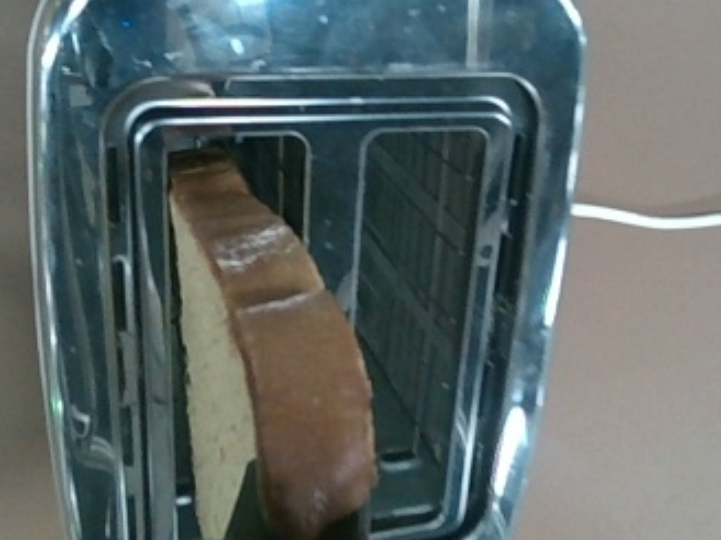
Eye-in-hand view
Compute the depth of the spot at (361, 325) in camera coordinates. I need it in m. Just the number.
0.362
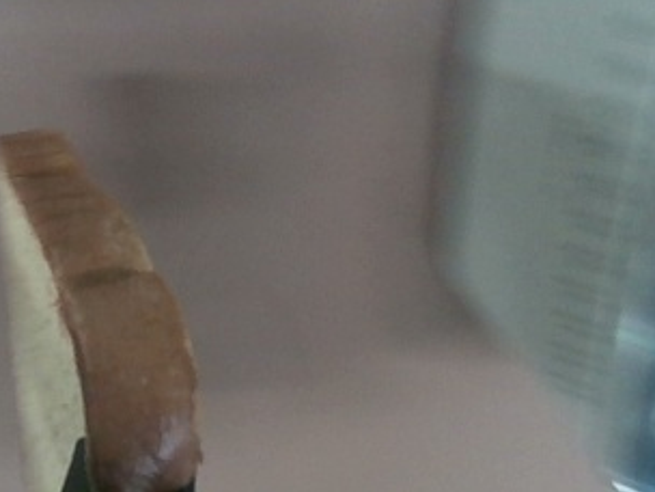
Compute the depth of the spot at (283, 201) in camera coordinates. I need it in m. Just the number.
0.430
